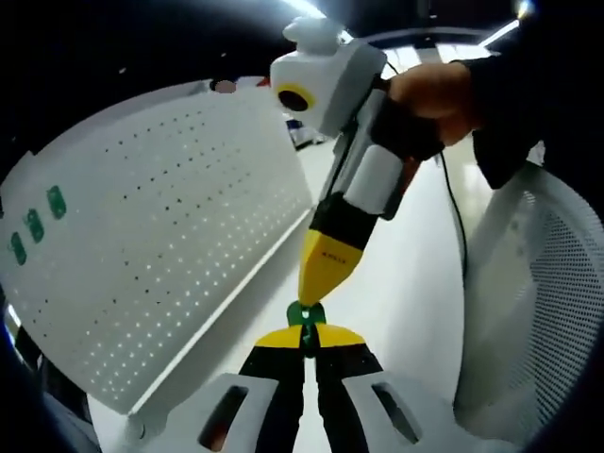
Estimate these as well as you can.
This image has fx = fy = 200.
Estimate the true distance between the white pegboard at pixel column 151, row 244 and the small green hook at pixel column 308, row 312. approx. 25.4cm
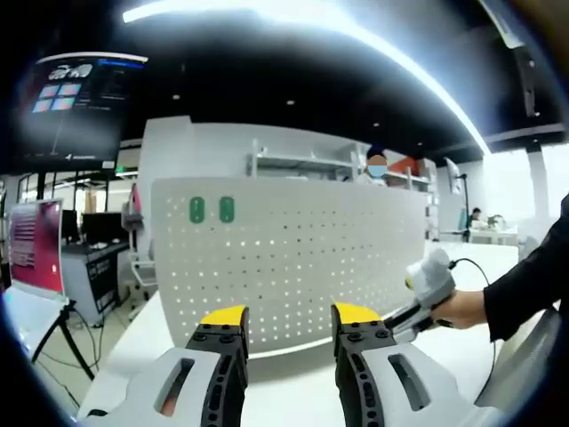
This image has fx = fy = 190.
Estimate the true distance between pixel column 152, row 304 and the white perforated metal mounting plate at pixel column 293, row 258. approx. 56.0cm
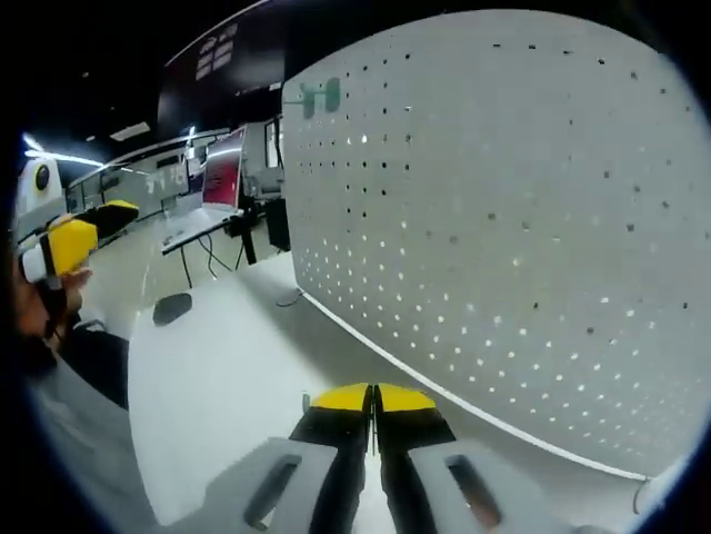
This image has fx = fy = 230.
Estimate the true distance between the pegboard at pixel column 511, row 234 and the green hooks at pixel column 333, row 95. approx. 22.9cm
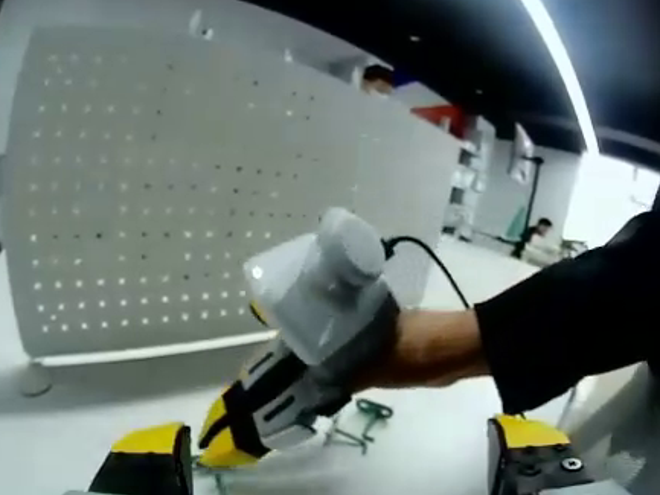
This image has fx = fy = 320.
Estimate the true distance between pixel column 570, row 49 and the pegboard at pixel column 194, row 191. approx. 349.5cm
